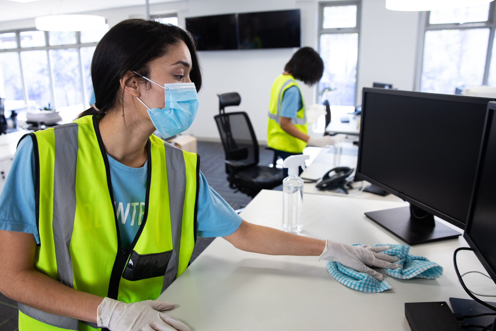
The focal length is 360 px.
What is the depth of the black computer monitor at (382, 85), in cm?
468.0
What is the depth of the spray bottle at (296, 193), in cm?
139.0
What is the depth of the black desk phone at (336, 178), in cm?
185.8
